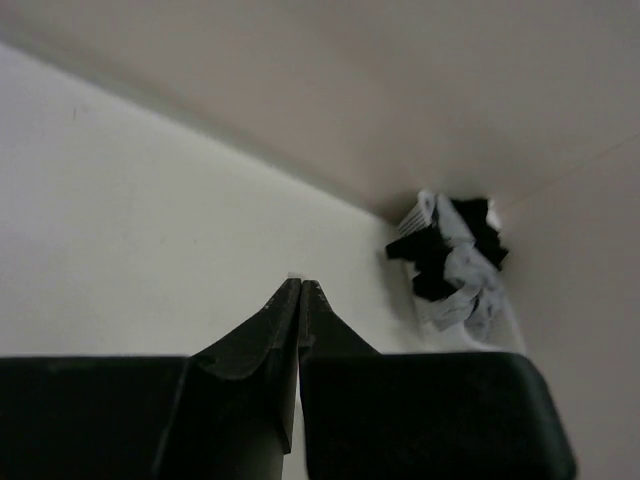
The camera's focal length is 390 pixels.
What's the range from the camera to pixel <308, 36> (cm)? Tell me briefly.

Roughly 52.6 cm from the viewpoint.

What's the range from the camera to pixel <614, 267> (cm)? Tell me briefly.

Roughly 72.6 cm from the viewpoint.

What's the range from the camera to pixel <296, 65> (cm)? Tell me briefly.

Roughly 56.1 cm from the viewpoint.

